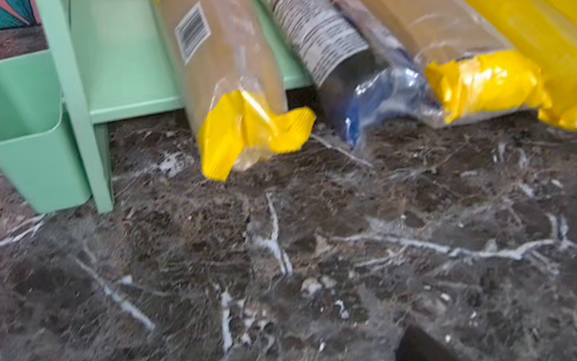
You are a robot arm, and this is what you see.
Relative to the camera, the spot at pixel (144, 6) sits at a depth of 315 mm.
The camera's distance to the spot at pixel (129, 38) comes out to 291 mm.
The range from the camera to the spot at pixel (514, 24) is 314 mm.
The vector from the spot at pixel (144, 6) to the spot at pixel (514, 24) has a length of 271 mm.
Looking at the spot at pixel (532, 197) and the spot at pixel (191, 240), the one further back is the spot at pixel (532, 197).
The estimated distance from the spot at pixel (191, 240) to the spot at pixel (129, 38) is 165 mm.
